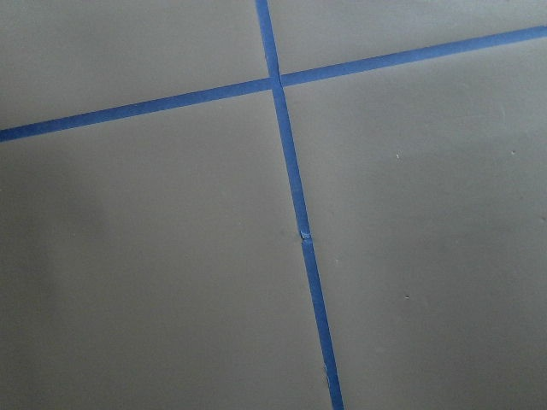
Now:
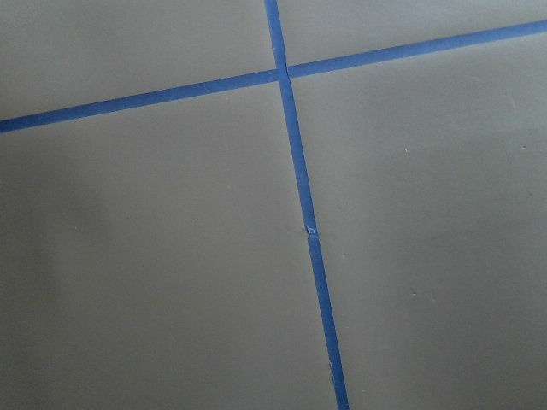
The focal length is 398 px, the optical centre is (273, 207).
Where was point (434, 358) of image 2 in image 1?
[428, 361]
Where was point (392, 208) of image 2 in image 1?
[385, 213]
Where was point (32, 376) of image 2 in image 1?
[32, 380]
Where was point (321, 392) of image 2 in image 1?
[316, 395]
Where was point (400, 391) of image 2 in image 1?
[394, 394]
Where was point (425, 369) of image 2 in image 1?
[419, 372]
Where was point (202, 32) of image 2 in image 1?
[196, 43]
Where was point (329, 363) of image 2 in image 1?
[324, 366]
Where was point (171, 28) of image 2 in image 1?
[166, 39]
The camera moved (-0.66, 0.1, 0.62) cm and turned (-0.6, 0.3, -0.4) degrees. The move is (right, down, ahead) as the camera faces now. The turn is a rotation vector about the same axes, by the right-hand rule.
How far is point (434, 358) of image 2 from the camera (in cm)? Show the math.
Match in image 1: (428, 361)
Lens distortion: small
Corrected for the turn = (428, 361) rotated by (0.6, -0.3, 0.4) degrees = (424, 357)
Parallax in x = 424 - 434 = -10 px
Pixels from centre = 424 - 273 = 151 px
Depth = (focal length * move right - pixels from centre * move ahead) / parallax = (398 * (-0.66) - 151 * 0.62) / (-10) = (-262.68 - 93.62) / (-10) = -356.3 / (-10) = 35.6 cm
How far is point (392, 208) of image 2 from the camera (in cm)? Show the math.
Match in image 1: (385, 213)
Lens distortion: small
Corrected for the turn = (385, 213) rotated by (0.6, -0.3, 0.4) degrees = (383, 210)
Parallax in x = 383 - 392 = -9 px, too small to triangulate
Depth ≈ 33.9 cm
